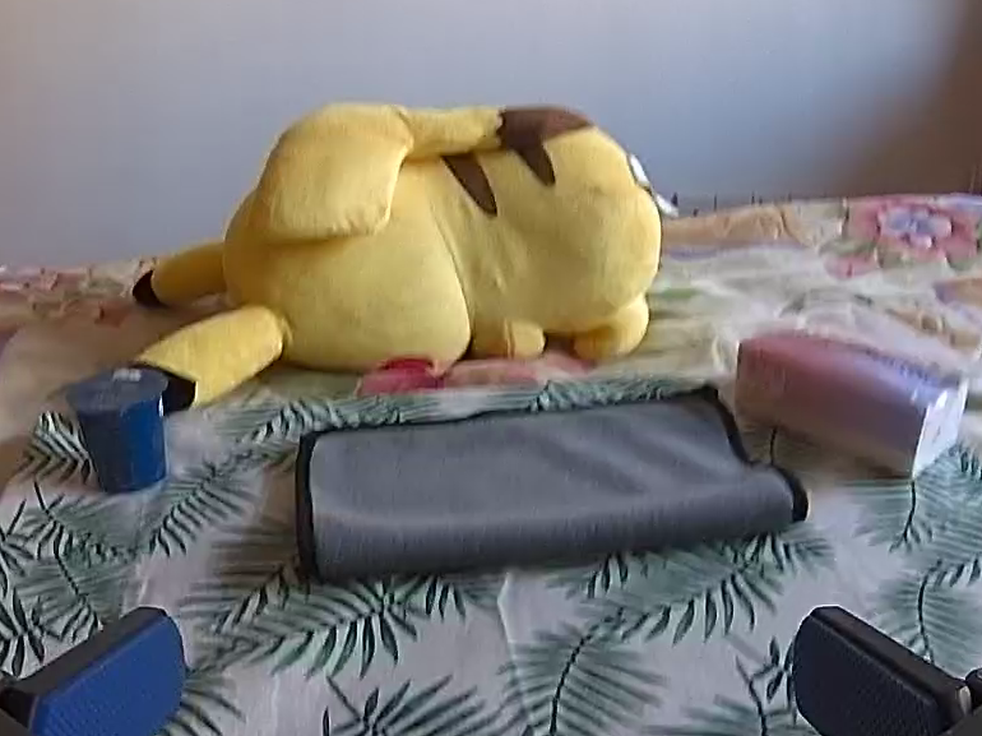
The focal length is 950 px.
Input: If the picture were gradually cropped from its right side, which of the pink-and-white tissue pack or the yellow Pikachu plush would survive longer?
Output: The yellow Pikachu plush.
Input: Which side should I shove the pink-and-white tissue pack from, right or left, so it slides out of the frame across the closer side edge?
Output: Left.
Input: Starting a slow upward pan at the bottom of the picture, which would a viewer see before the other: the yellow Pikachu plush or the pink-and-white tissue pack?
Output: The pink-and-white tissue pack.
